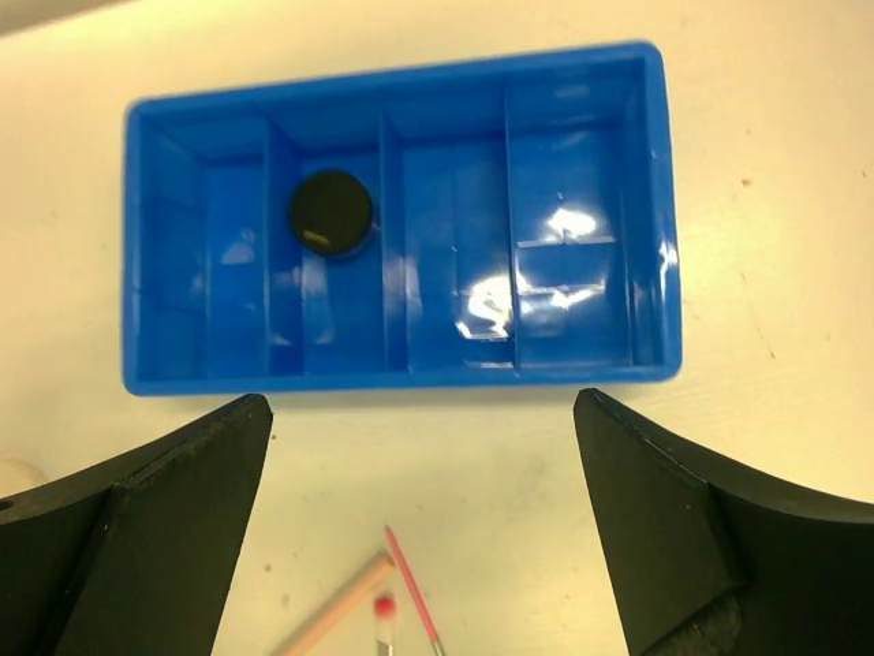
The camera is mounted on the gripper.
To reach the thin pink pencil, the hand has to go left.
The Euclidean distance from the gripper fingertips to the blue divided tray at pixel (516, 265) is ten inches.
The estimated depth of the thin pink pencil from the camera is sixteen inches.
